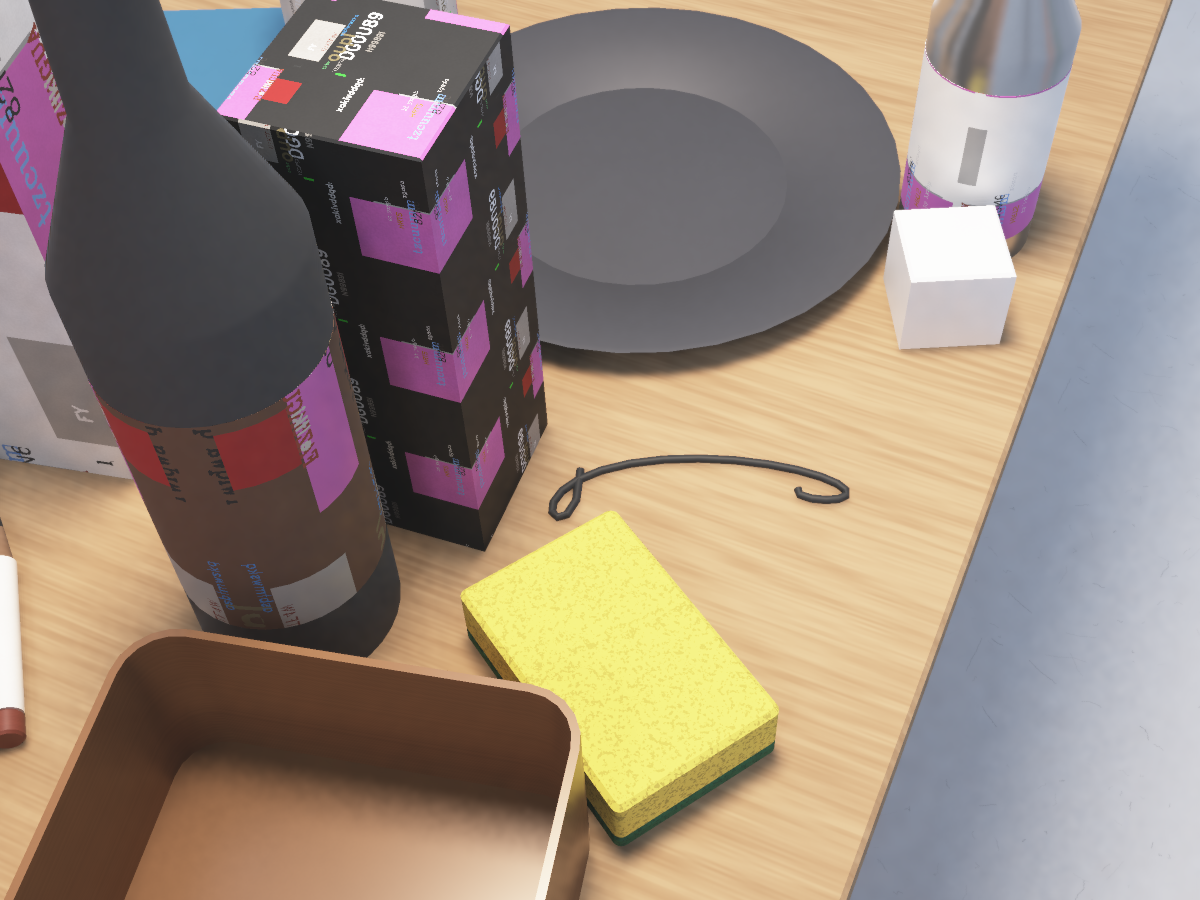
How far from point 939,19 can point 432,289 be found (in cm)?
25.8

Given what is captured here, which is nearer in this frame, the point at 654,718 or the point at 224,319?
the point at 224,319

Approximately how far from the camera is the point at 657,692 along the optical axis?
510 mm

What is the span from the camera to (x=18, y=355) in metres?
0.561

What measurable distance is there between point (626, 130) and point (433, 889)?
1.283 feet

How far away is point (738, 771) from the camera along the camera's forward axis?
1.706ft

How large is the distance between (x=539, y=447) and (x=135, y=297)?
0.796 ft

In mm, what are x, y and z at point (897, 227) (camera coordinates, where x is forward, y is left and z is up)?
(632, -126, 94)

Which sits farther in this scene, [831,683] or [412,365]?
[831,683]

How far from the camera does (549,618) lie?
0.530m

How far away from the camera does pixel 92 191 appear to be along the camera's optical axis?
0.387 meters

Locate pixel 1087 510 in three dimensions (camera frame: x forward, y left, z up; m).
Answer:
(1.349, -0.440, -0.055)

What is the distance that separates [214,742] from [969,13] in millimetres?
398

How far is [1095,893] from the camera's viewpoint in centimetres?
112.8

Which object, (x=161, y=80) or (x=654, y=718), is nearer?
(x=161, y=80)

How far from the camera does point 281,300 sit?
416mm

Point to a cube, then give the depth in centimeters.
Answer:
(948, 277), 61.0 centimeters

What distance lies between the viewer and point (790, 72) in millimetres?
745
